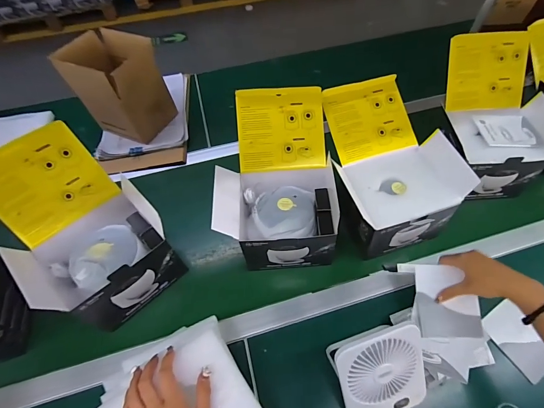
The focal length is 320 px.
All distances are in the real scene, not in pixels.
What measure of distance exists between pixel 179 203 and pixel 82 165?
0.255 metres

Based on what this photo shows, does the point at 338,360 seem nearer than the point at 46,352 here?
Yes

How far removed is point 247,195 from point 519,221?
2.480 feet

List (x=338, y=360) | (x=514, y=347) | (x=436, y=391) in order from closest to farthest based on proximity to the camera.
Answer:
(x=338, y=360), (x=514, y=347), (x=436, y=391)

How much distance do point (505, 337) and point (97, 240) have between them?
2.464 feet

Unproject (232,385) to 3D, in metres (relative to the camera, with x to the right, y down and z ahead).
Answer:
(-0.051, 0.248, 0.445)

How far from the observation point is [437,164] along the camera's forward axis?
585 millimetres

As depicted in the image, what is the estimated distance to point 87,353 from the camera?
2.233 feet

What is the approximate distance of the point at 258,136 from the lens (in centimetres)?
62.8

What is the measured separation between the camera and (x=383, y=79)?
0.635 meters

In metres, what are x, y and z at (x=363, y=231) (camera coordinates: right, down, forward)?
(0.178, 0.053, 0.602)

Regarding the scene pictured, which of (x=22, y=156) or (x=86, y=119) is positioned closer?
(x=22, y=156)

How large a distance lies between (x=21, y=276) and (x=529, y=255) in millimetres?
1126

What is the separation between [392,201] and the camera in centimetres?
56.6

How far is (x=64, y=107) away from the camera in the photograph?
3.200 ft

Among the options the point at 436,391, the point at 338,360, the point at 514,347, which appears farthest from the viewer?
the point at 436,391

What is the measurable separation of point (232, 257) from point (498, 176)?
584 mm

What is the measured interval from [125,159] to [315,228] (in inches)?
20.52

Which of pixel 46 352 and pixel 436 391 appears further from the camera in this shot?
pixel 436 391

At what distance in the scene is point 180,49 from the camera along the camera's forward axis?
2469 mm

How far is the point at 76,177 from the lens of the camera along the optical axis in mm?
604

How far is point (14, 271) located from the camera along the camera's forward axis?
510mm

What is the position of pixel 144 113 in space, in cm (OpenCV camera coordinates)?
(-30.2, -21.8, 80.4)
